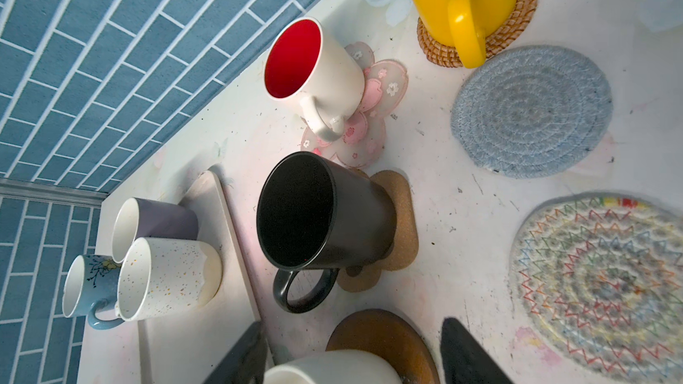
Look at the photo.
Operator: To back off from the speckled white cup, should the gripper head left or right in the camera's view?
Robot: Right.
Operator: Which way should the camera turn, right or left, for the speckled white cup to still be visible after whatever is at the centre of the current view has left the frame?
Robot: Left.
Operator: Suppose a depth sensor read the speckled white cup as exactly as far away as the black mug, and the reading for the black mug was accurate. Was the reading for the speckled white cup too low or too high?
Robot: Too low.
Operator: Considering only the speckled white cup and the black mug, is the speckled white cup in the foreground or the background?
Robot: The background.
